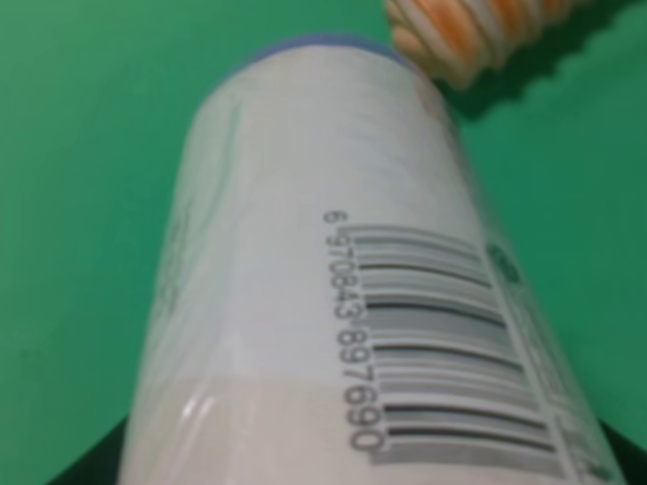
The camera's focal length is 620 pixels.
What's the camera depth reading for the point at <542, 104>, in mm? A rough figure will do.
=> 260 millimetres
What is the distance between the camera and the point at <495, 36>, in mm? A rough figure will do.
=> 232 millimetres
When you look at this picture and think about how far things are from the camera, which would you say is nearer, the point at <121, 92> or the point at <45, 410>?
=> the point at <45, 410>
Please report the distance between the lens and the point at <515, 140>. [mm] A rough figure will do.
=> 256 millimetres
